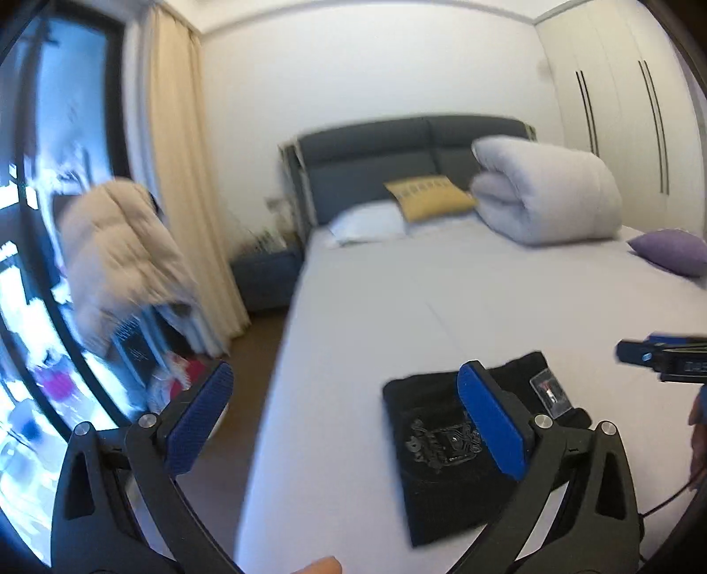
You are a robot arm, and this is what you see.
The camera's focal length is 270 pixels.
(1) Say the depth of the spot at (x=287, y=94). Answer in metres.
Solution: Approx. 1.51 m
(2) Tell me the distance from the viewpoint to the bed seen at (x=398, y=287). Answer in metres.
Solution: Approx. 0.72 m
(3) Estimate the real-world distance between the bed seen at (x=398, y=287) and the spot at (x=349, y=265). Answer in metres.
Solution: Approx. 0.27 m
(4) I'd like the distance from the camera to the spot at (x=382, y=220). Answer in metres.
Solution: Approx. 1.33 m
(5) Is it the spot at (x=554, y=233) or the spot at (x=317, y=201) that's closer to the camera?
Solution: The spot at (x=554, y=233)
